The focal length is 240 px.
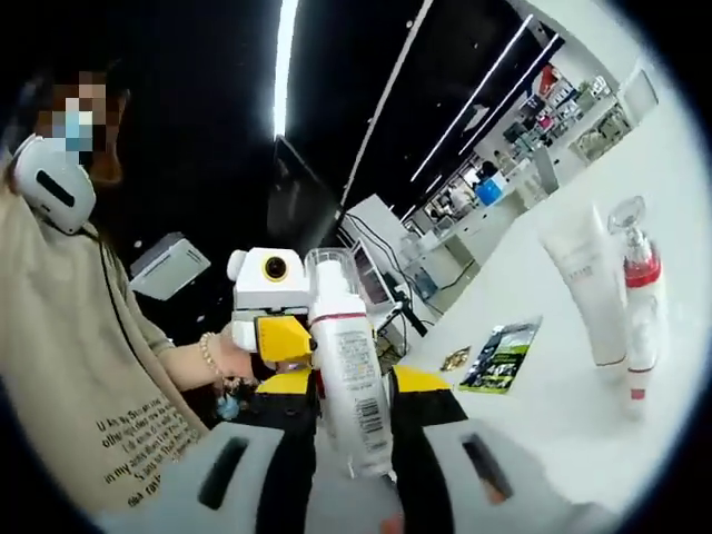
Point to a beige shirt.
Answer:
(89, 389)

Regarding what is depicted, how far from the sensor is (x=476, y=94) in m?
3.33

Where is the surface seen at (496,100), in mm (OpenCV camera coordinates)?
(3305, -3839, 3613)

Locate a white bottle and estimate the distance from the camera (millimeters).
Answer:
(347, 367), 106 millimeters

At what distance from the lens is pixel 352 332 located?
0.373 feet

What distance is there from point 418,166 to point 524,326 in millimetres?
5466

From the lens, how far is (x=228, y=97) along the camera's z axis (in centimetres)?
135.7

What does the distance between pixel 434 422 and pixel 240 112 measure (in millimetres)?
2332

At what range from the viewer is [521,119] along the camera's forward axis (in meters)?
3.19

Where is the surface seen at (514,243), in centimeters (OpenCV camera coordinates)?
(60.8, -9.0, 73.2)

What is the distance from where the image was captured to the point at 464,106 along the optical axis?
3614 millimetres

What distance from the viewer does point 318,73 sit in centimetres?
168.1

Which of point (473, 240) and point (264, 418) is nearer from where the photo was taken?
point (264, 418)

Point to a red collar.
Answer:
(636, 273)

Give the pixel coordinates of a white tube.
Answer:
(584, 289)

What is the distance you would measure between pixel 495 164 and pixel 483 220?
124.85 inches

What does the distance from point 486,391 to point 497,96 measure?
19.916 feet

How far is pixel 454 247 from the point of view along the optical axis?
11.893 ft

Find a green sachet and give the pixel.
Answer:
[503, 356]

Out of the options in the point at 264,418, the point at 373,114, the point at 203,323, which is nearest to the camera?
the point at 264,418

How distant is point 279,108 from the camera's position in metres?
1.59

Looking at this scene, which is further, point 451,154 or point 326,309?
point 451,154
